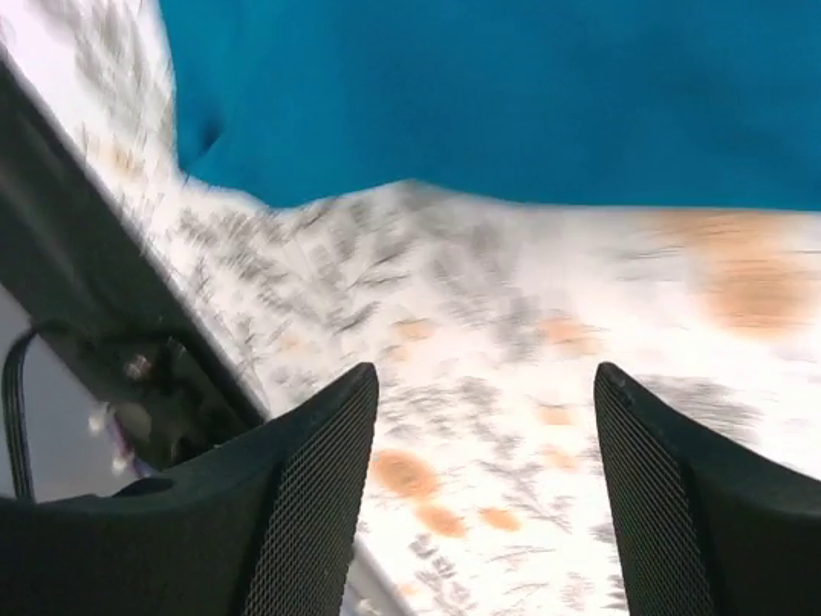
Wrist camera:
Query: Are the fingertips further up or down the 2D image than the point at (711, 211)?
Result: down
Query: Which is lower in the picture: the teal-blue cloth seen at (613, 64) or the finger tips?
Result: the finger tips
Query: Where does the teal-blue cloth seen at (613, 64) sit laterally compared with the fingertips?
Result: 1.3 inches right
